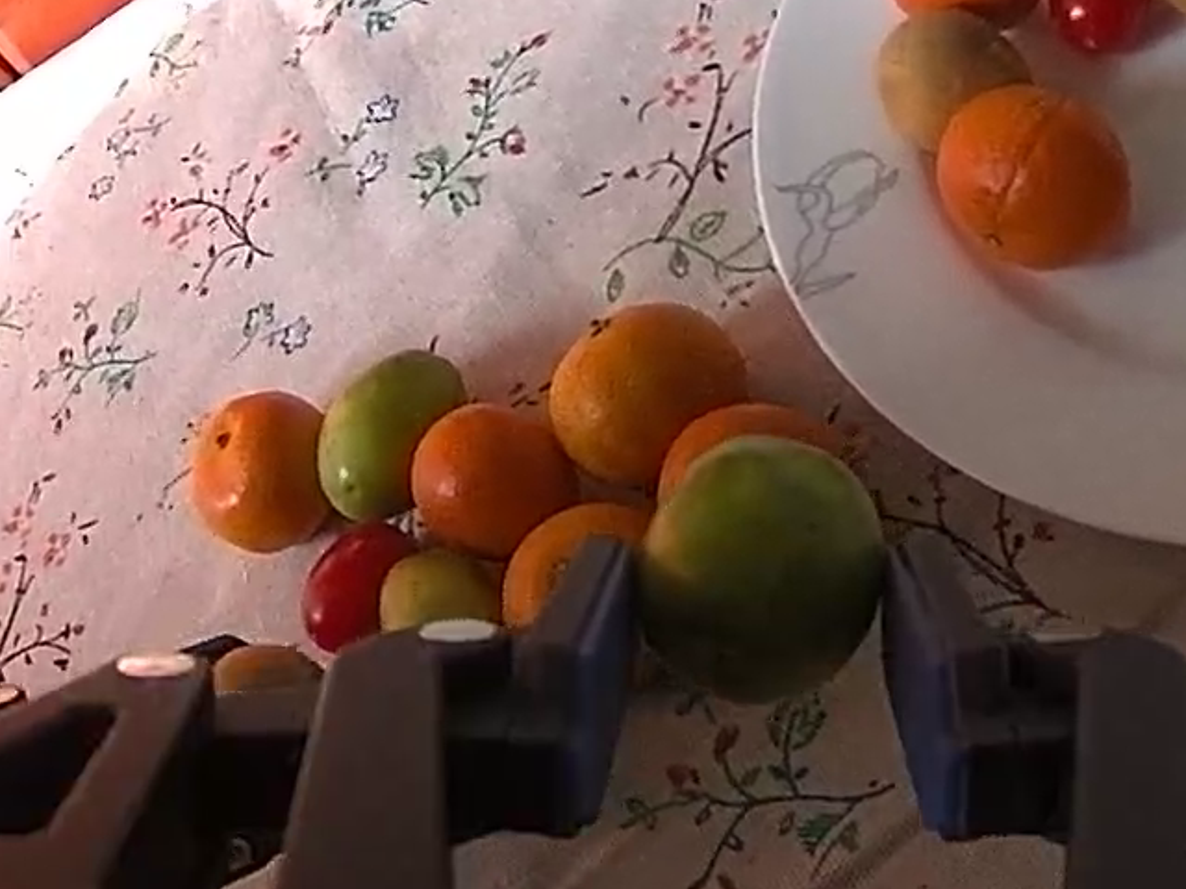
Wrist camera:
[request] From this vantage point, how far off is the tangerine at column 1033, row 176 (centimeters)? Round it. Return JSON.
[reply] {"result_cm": 22}
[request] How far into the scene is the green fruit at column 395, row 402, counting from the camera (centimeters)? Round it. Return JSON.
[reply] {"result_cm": 25}
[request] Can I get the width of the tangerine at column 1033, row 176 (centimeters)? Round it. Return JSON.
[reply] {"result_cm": 3}
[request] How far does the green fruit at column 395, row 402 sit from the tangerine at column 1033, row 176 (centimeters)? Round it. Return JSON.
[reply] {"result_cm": 12}
